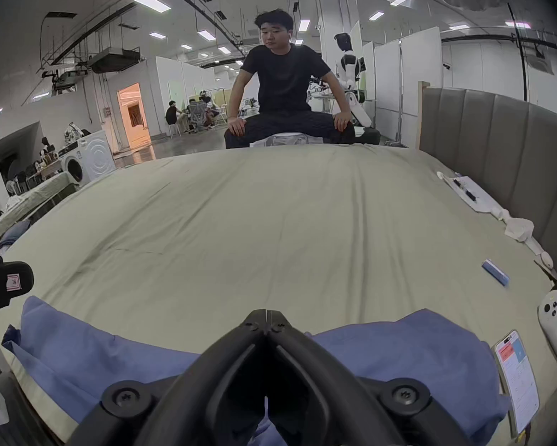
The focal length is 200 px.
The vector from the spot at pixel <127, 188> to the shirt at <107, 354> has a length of 70.4 cm.
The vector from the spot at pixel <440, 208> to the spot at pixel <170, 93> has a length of 782.1 cm.
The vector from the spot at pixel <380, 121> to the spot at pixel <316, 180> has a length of 382.1 cm.
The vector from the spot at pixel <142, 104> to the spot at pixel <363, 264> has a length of 798.0 cm.
